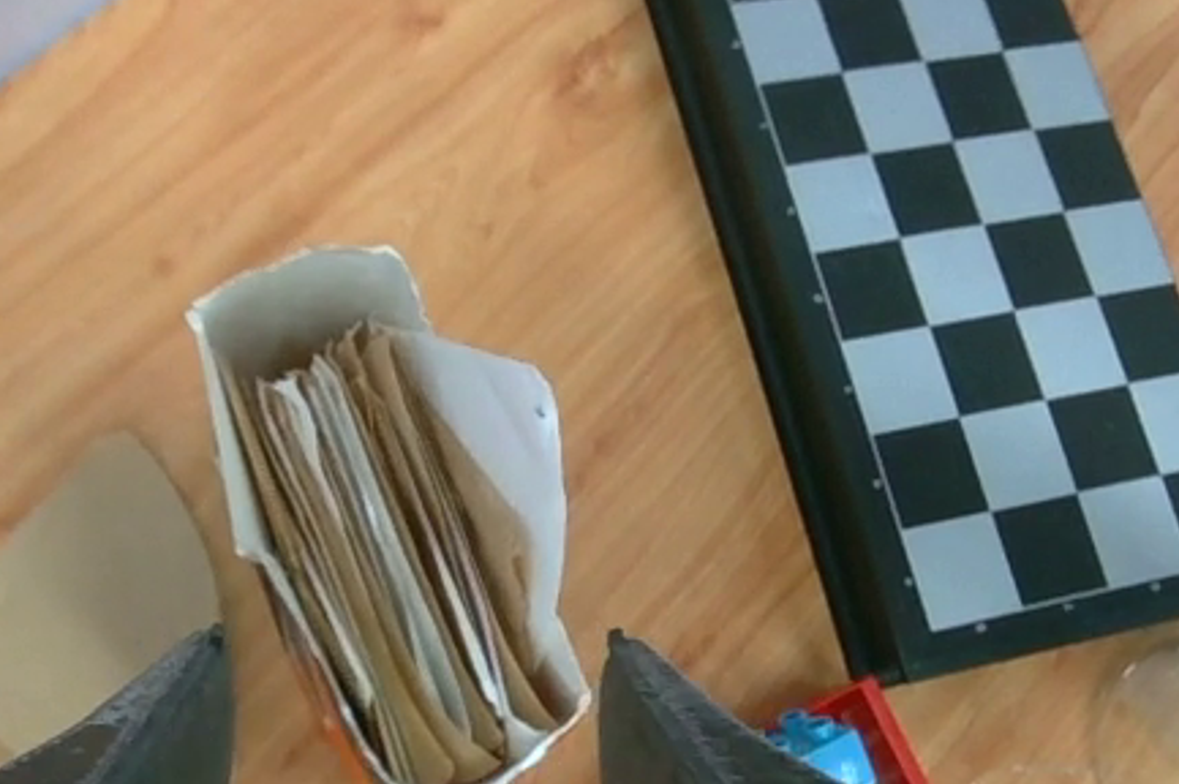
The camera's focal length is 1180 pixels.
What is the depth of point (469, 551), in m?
0.303
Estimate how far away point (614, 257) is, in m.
0.464
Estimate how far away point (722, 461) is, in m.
0.449
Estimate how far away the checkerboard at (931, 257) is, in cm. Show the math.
Physical size ~ 16.1 cm
Edges: (745, 314), (1138, 195)
Size in the image = sqrt((1138 - 745)**2 + (314 - 195)**2) = 411 px
Depth = focal length * physical size / size in the image = 1180 * 16.1 / 411 = 46.2 cm
